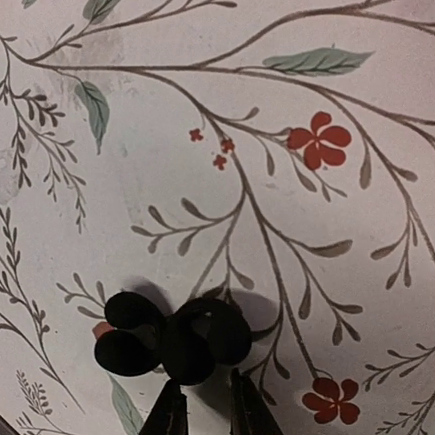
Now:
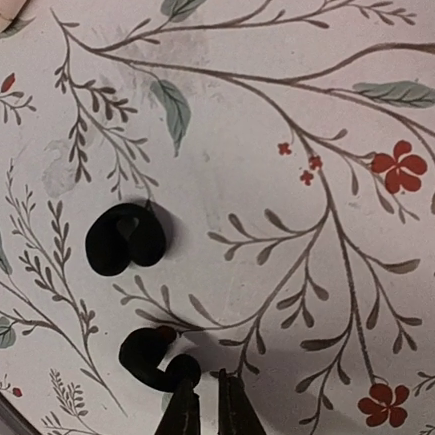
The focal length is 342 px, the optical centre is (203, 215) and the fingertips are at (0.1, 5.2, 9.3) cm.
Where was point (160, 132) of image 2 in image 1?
[84, 132]
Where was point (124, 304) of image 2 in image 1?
[67, 302]
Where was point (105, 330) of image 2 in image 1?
[55, 329]
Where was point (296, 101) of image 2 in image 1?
[205, 85]
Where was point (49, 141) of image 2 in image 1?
out of view
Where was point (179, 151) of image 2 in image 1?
[101, 148]
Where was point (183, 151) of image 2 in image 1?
[104, 148]
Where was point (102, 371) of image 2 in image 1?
[58, 369]
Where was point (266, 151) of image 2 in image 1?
[179, 139]
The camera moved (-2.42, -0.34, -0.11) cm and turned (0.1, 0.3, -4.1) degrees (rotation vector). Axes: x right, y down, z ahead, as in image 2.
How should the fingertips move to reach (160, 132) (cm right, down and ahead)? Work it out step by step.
Match in image 1: (84, 132)
Lens distortion: significant, but it mostly cancels in the depth
Without the rotation = (84, 132) rotated by (-0.1, -0.3, 4.1) degrees = (88, 124)
Shift in x = 88 − 160 = -72 px
Pixels from centre = 88 − 203 = -115 px
Depth = (focal length × move right − pixels from centre × move ahead) ÷ shift = (342 × (-2.42) − (-115) × (-0.11)) ÷ (-72) = (-827.64 − 12.65) ÷ (-72) = -840.29 ÷ (-72) = 11.7 cm
Right of the camera = (x − centre x) × depth ÷ focal length = (160 − 203) × 11.7 ÷ 342 = -1.5 cm
Down from the camera = (y − centre y) × depth ÷ focal length = (132 − 215) × 11.7 ÷ 342 = -2.8 cm
From the fingertips = (right, down, depth) − fingertips = (-1.5, -2.8, 11.7) − (0.1, 5.2, 9.3) = (-1.6, -8.0, 2.4) cm
Between the fingers? no
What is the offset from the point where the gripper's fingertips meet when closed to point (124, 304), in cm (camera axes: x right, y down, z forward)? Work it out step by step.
Match in image 1: (67, 302)
Lens distortion: too large to triangulate
Estimated depth ≈ 11.6 cm
Right of the camera = (x − centre x) × depth ÷ focal length = (124 − 203) × 11.6 ÷ 342 = -2.7 cm
Down from the camera = (y − centre y) × depth ÷ focal length = (304 − 215) × 11.6 ÷ 342 = 3.0 cm
From the fingertips = (right, down, depth) − fingertips = (-2.7, 3.0, 11.6) − (0.1, 5.2, 9.3) = (-2.8, -2.2, 2.3) cm
Between the fingers? no
